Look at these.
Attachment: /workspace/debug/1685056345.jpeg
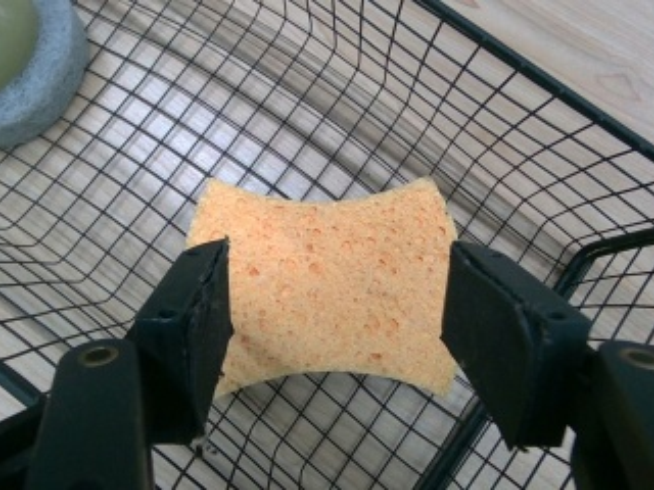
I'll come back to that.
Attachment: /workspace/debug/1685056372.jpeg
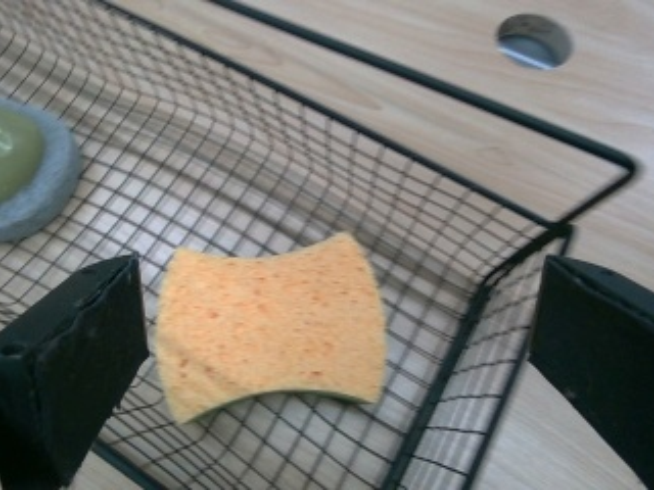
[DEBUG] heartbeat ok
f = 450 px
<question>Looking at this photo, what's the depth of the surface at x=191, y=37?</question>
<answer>0.292 m.</answer>
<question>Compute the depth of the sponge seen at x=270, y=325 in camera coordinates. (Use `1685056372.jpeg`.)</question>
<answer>0.191 m.</answer>
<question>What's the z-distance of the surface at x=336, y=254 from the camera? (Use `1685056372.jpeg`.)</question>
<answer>0.205 m.</answer>
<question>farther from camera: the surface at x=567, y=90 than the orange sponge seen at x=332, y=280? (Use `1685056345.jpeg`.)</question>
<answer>No.</answer>
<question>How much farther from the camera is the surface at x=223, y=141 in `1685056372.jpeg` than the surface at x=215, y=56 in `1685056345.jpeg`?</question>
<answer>0.061 m.</answer>
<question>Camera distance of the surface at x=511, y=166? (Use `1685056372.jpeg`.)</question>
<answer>0.261 m.</answer>
